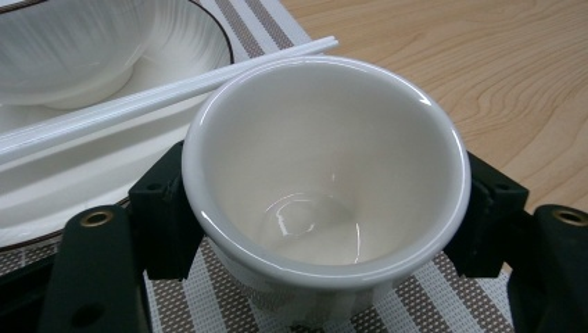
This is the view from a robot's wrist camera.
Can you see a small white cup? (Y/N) Y.
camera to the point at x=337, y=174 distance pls 4.8 inches.
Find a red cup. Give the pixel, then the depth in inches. No red cup in view.
